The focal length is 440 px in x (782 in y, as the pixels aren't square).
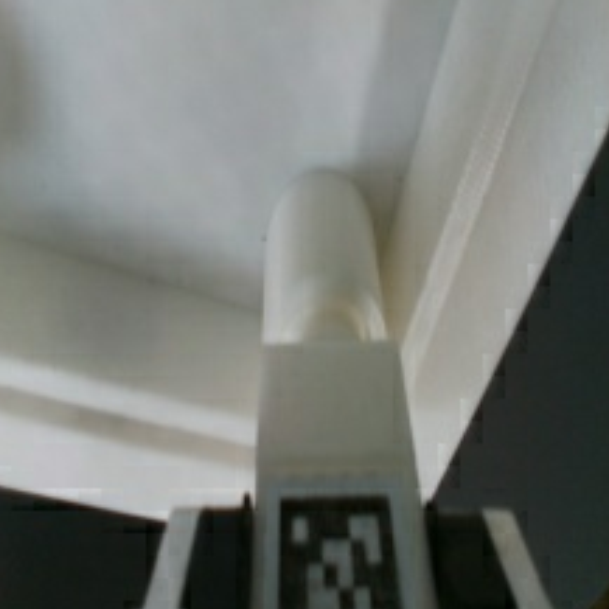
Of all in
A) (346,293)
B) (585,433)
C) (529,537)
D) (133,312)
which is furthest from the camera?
(529,537)

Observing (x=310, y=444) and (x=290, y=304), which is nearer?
(x=310, y=444)

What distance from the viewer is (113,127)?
0.376 ft

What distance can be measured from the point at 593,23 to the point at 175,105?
9.2 centimetres

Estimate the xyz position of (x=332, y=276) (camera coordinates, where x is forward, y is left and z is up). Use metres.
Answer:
(0.105, -0.007, 0.004)

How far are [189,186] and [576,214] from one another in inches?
4.52

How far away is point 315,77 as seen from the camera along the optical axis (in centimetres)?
11.1

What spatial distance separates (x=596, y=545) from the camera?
0.705 ft

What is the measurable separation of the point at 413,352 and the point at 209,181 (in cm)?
6.1

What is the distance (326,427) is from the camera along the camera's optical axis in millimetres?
76

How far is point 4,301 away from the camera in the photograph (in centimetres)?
11.6

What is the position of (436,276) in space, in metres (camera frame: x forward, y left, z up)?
(0.104, -0.031, 0.004)

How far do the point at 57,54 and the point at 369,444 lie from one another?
0.297 feet

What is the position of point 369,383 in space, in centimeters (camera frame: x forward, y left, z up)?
(7.9, -1.2, -0.8)

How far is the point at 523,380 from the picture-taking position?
164 mm

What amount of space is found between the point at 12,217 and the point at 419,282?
4.35 inches

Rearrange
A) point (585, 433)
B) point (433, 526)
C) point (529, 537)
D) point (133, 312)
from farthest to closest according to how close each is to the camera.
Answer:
point (529, 537), point (585, 433), point (133, 312), point (433, 526)

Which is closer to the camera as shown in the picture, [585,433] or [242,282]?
[242,282]

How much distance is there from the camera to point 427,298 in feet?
0.351

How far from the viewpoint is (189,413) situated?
0.119m

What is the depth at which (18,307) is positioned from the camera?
0.381 ft

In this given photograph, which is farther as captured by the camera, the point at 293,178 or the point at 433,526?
the point at 293,178

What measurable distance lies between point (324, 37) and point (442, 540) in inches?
2.80
